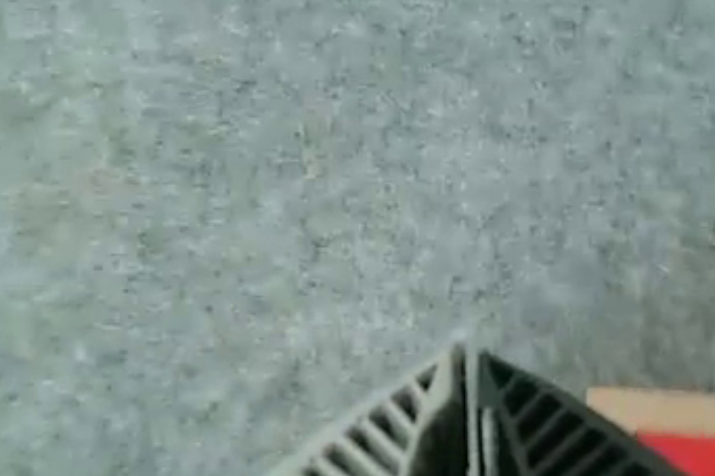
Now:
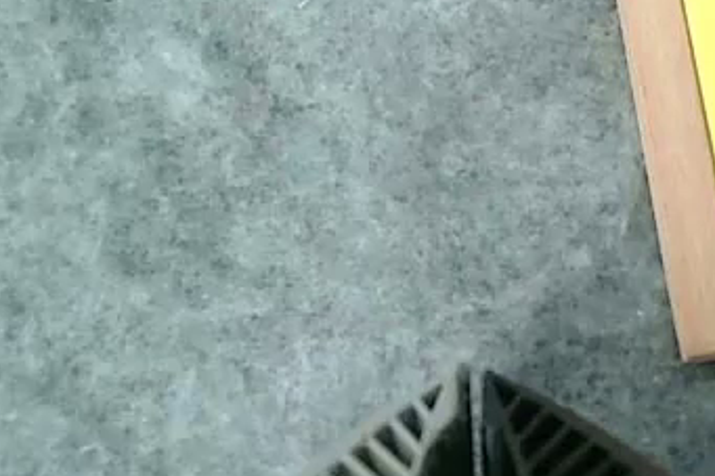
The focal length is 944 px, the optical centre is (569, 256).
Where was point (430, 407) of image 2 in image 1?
on the gripper
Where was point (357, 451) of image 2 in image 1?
on the gripper
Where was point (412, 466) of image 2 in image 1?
on the gripper
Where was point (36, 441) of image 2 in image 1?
out of view
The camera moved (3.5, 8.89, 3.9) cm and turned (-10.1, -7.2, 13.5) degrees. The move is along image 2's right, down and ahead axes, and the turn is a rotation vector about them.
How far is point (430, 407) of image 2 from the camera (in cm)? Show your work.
In image 1: it moves with the camera, so can't triangulate
Depth ≈ 12.4 cm
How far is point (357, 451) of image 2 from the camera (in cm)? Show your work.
In image 1: it moves with the camera, so can't triangulate
Depth ≈ 11.1 cm
